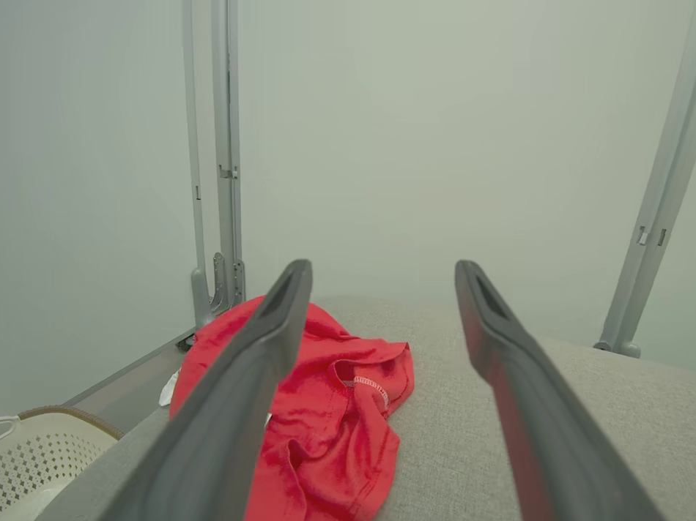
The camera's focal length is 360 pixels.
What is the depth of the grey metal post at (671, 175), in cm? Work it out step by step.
Physical span ≈ 7.1 cm
Edge pixels: (652, 170), (688, 180)
Apparent span = sqrt((688 - 652)^2 + (180 - 170)^2) = 37 px
Depth = focal length * physical span / apparent span = 360 * 7.1 / 37 = 69.1 cm
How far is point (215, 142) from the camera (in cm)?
91.8
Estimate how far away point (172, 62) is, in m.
0.74
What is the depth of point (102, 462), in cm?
29.4
